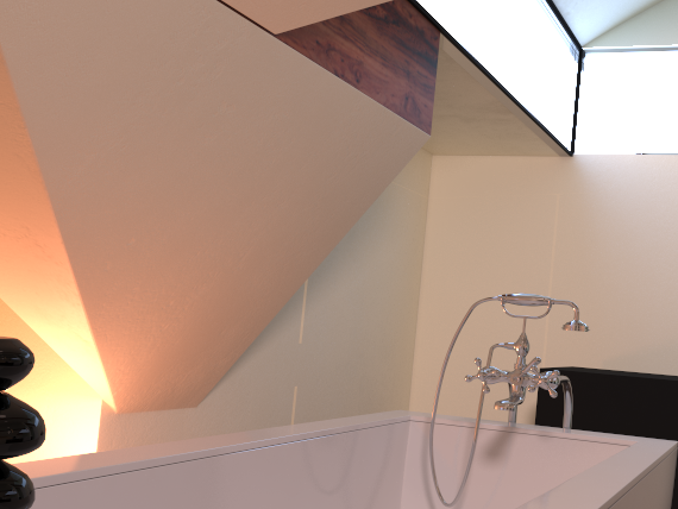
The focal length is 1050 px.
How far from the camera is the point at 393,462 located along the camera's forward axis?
112 inches

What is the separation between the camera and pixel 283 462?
2200mm

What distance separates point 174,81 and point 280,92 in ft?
1.35

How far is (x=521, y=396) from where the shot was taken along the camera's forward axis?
2705mm

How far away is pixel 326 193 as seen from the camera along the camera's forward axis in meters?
3.29

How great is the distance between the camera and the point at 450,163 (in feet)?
20.0

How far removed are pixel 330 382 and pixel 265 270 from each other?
5.47ft

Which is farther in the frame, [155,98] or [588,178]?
[588,178]

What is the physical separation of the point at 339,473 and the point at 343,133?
3.44 feet

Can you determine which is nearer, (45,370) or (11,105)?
(11,105)

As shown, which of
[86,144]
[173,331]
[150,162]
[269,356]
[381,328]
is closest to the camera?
[86,144]

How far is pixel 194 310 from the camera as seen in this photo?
10.5 ft

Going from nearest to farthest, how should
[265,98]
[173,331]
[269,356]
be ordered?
[265,98] < [173,331] < [269,356]

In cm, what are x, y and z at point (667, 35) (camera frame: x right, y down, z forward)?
(177, -118, 572)

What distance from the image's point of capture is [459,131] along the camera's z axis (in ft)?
17.6

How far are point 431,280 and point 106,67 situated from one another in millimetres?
4094

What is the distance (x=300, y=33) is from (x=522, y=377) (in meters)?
1.03

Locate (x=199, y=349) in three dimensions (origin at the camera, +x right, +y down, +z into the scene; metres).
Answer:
(-0.46, 0.31, 3.44)

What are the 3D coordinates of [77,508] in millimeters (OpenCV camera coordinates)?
(-385, 375, 1541)

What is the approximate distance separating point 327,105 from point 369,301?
2.54m

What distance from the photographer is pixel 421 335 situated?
19.8 ft

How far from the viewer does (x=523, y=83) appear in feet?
16.1

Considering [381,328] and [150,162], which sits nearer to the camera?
[150,162]
